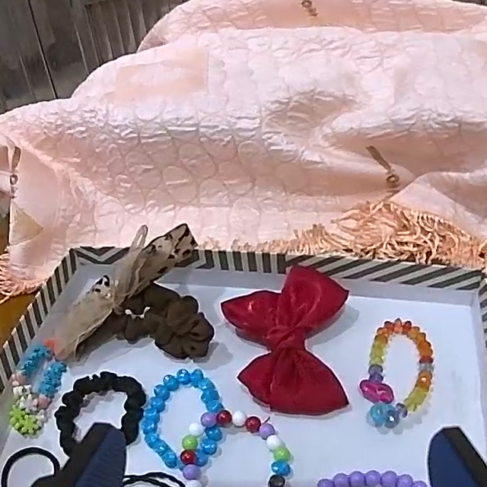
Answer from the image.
**Suppose wrapping paper unrolled sideways across the frame reached the black scrunchie at (105,382) first and the red bow at (287,378) second. Which edge, left or right, did it start at?**
left

**Sweeping the gripper from the image's left edge toward its right edge, which object does it meet first, the brown scrunchie at (156,313) or the red bow at (287,378)?**
the brown scrunchie

